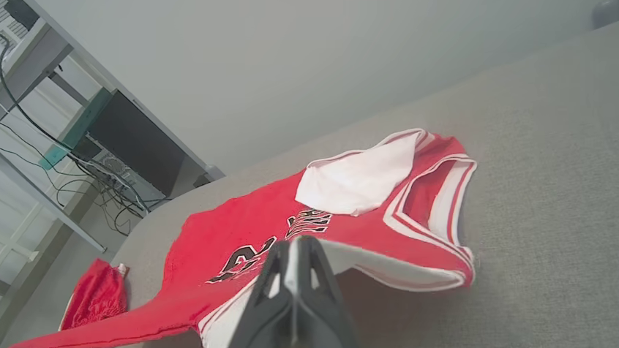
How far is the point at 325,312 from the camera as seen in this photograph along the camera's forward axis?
76 mm

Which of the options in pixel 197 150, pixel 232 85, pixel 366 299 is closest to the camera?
pixel 366 299

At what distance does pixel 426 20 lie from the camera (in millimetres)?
696

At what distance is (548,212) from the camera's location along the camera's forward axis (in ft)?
0.907

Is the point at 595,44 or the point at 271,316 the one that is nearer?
the point at 271,316

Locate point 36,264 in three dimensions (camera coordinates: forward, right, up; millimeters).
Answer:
(2043, -1666, -544)

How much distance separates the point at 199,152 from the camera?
41.51 inches

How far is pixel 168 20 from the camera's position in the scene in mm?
765

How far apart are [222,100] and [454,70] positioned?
519mm

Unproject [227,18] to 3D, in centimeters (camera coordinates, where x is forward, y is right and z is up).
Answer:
(74.7, -16.5, 30.7)

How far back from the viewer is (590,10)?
25.25 inches

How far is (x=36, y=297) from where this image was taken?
1936mm

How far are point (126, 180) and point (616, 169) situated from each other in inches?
63.66

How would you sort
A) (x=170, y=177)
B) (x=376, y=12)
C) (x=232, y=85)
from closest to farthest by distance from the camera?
1. (x=376, y=12)
2. (x=232, y=85)
3. (x=170, y=177)

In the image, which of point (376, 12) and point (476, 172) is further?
point (376, 12)

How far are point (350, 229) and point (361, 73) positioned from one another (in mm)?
531

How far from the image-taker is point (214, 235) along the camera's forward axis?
505mm

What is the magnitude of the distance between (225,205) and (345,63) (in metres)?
0.411

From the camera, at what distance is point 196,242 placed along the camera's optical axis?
521 millimetres

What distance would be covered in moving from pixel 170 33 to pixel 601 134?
768 mm

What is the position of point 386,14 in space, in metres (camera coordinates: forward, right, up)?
(0.700, 0.139, 0.288)

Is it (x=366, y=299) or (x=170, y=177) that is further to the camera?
(x=170, y=177)

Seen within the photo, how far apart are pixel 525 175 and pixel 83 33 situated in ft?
2.979
